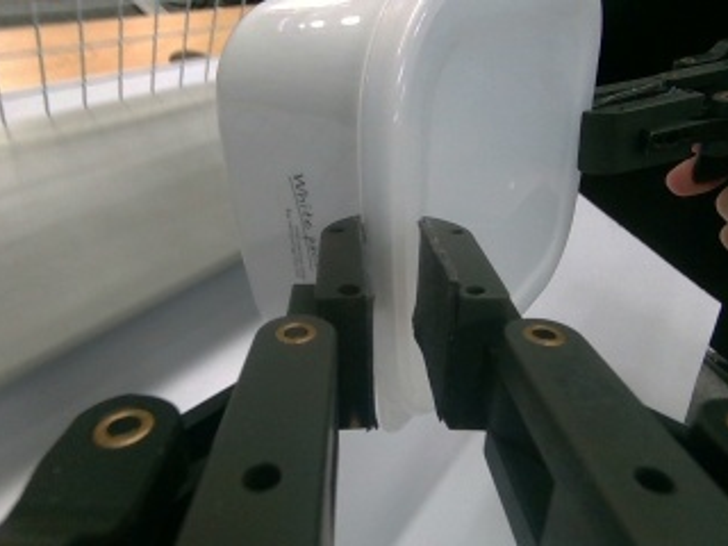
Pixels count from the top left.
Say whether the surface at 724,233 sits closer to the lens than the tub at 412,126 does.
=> No.
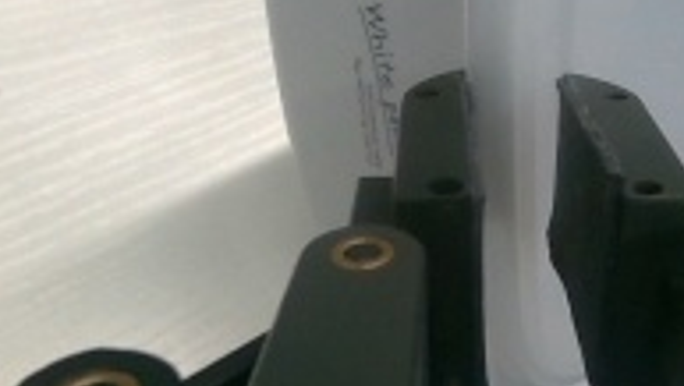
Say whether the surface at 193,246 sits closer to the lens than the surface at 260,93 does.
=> Yes.
